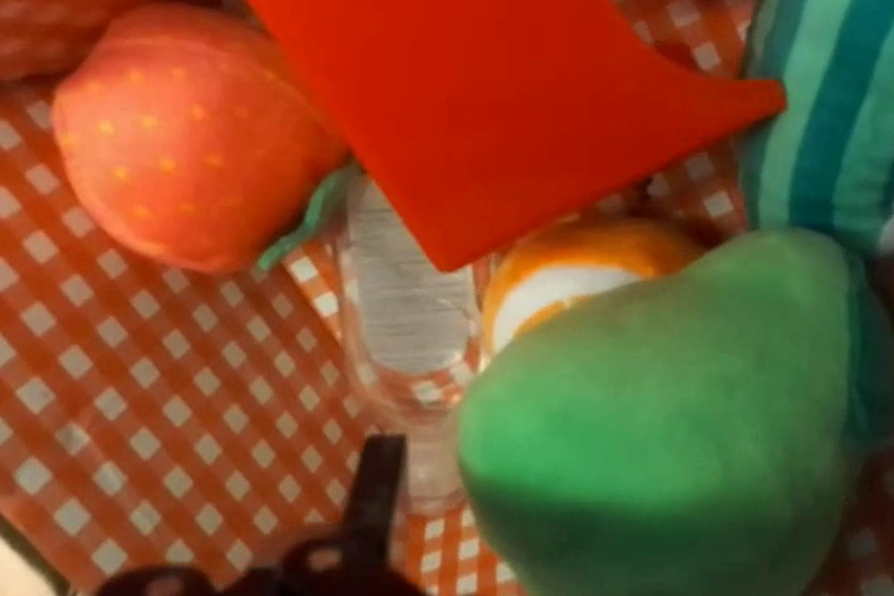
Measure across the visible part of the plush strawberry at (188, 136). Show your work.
True size ~ 4.7 cm
Endpoints: (96, 44), (283, 231)
Size in pixels = sqrt((283 - 96)**2 + (231 - 44)**2) = 264 px
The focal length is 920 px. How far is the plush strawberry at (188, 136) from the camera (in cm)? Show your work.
Distance = focal length * true size / size in pixels = 920 * 4.7 / 264 = 16.4 cm
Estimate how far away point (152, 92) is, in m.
0.16
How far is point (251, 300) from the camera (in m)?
0.22
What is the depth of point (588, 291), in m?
0.18
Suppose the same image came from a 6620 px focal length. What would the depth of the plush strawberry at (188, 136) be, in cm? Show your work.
Distance = focal length * true size / size in pixels = 6620 * 4.7 / 264 = 117.9 cm
